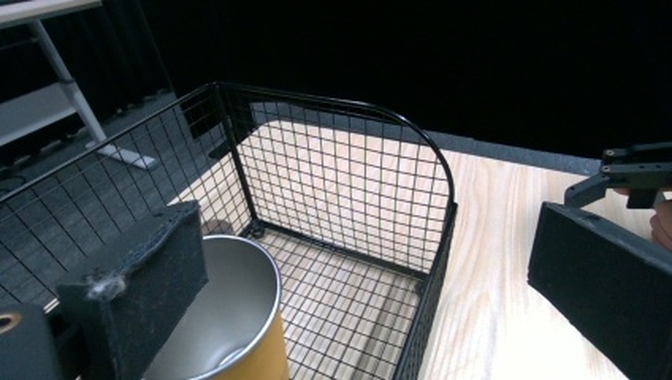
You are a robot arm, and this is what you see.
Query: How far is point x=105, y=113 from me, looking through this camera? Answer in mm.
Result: 2140 mm
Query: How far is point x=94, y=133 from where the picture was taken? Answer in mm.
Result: 1722 mm
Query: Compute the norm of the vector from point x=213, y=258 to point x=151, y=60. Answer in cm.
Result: 257.4 cm
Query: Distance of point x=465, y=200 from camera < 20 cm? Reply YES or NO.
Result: NO
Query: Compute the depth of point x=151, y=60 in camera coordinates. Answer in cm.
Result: 230.8 cm
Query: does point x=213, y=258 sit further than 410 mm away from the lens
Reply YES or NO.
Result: NO
